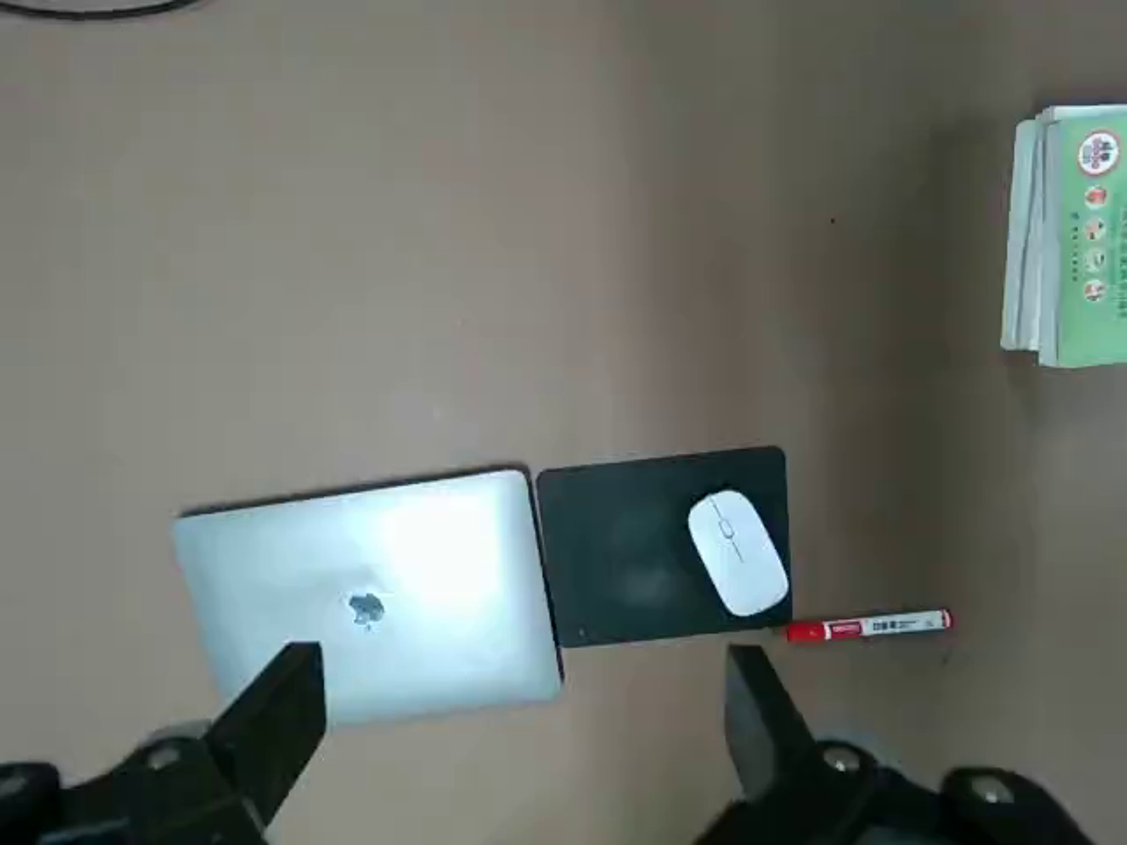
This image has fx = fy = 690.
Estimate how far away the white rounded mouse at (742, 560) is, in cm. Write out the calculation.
Real size ≈ 11.1 cm
Edge pixels: (709, 495), (766, 608)
Size in pixels = √((766 − 709)² + (608 − 495)²) = 127 px
Distance from the camera = focal length × real size / size in pixels = 690 × 11.1 / 127 = 60.3 cm
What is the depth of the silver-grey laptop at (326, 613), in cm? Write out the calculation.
Real size ≈ 30.2 cm
Edge pixels: (202, 631), (542, 582)
Size in pixels = √((542 − 202)² + (631 − 582)²) = 344 px
Distance from the camera = focal length × real size / size in pixels = 690 × 30.2 / 344 = 60.6 cm
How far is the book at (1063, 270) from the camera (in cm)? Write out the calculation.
Real size ≈ 18.6 cm
Edge pixels: (1063, 106), (1063, 367)
Size in pixels = 367 − 106 = 261 px
Distance from the camera = focal length × real size / size in pixels = 690 × 18.6 / 261 = 49.2 cm
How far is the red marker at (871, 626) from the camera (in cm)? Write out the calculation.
Real size ≈ 14.4 cm
Edge pixels: (786, 634), (951, 619)
Size in pixels = √((951 − 786)² + (634 − 619)²) = 166 px
Distance from the camera = focal length × real size / size in pixels = 690 × 14.4 / 166 = 59.9 cm
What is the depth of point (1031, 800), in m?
0.087
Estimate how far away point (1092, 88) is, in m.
0.512
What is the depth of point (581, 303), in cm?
54.4
